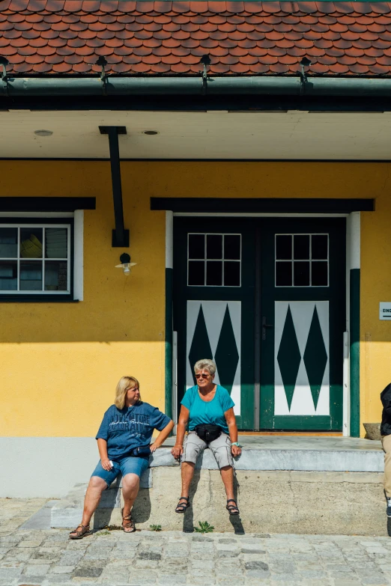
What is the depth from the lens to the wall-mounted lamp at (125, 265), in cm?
778.1
